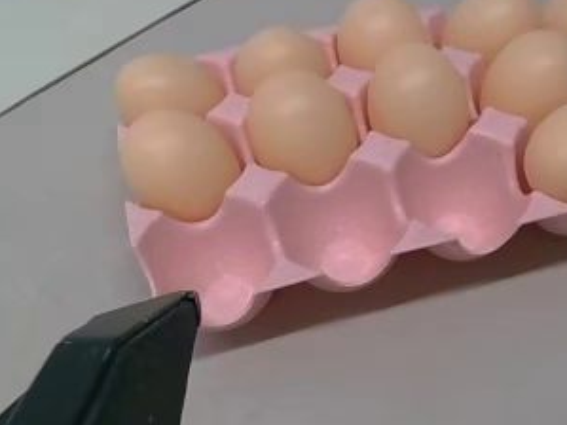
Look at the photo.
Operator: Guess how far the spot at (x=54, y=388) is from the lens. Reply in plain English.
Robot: Depth: 7.1cm.
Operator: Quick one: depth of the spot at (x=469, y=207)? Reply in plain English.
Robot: I'd estimate 26.9cm.
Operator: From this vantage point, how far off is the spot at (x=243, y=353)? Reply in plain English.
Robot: Approximately 25.3cm.
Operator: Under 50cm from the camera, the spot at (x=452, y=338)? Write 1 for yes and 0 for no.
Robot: 1
